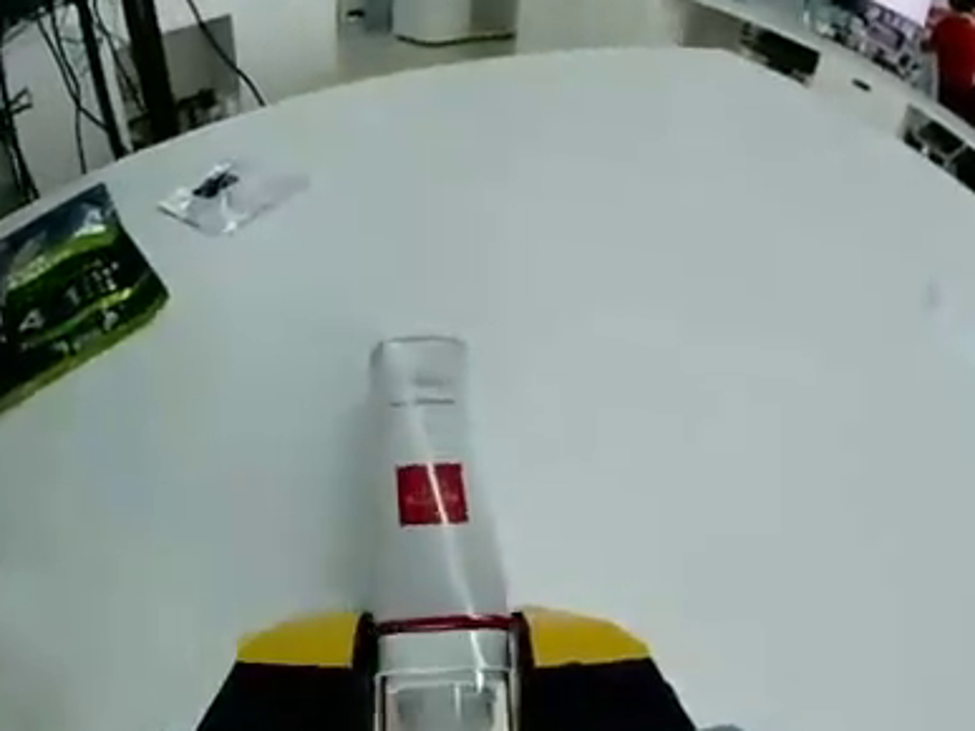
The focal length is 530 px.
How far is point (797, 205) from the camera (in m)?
0.292
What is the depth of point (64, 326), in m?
0.186
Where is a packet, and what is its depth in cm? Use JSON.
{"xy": [51, 303], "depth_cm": 19.6}
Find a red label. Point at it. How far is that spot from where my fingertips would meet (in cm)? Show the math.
Where the fingertips would meet: pixel (487, 599), depth ≈ 12.8 cm
Red label: pixel (434, 505), depth ≈ 11.4 cm
Forward = object depth − fingertip depth = 11.4 − 12.8 = -1.4 cm
Right of the fingertips ≈ -1.3 cm
Down from the fingertips ≈ -2.8 cm
Total distance = √(forward² + right² + down²) = √((-1.4)² + (-1.3)² + (-2.8)²) = 3.4 cm
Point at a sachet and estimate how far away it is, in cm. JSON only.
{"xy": [228, 190], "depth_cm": 26.2}
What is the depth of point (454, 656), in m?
0.093
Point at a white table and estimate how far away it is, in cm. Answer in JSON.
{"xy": [769, 291], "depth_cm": 22.1}
